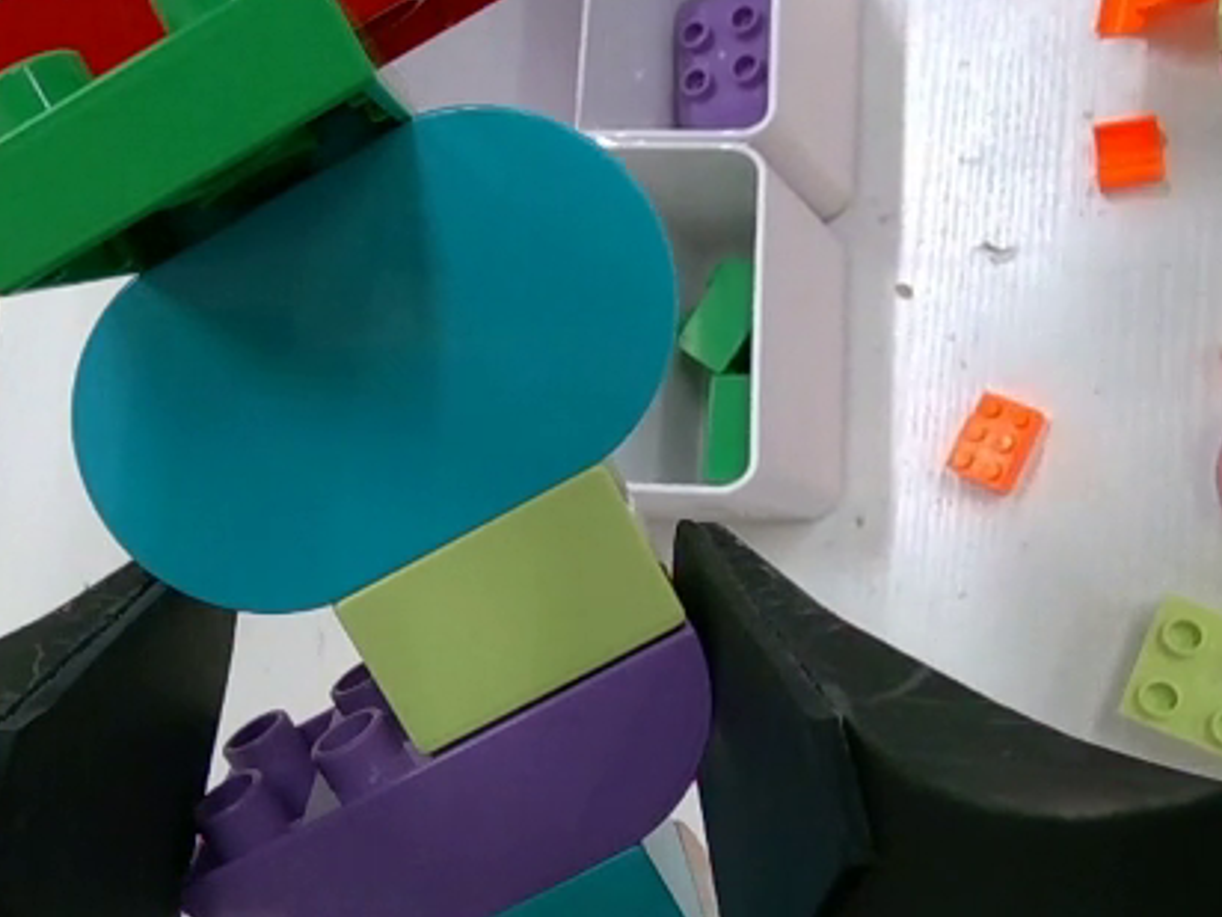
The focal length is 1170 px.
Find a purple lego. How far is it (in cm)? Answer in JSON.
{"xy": [401, 844], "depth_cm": 12.2}
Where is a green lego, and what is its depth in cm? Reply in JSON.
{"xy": [1211, 681], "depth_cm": 27.1}
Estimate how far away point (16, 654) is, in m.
0.099
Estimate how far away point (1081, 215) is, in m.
0.325
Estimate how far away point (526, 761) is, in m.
0.121
